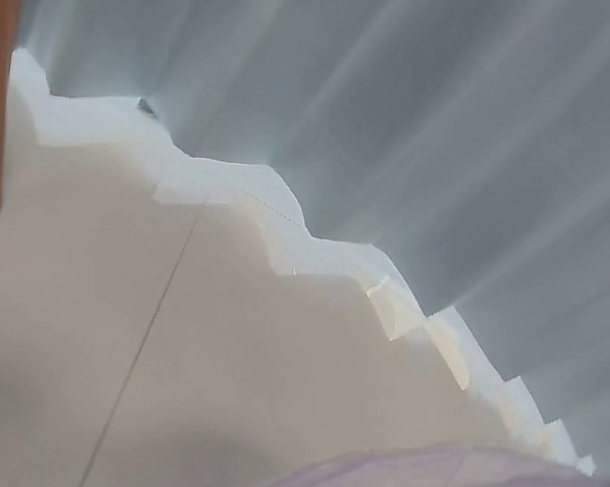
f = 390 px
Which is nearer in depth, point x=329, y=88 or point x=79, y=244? point x=79, y=244
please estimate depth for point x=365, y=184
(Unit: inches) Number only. 19.0
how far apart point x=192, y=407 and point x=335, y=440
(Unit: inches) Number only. 6.3
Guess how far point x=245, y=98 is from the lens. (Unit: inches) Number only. 17.6
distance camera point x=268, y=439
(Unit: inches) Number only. 12.3
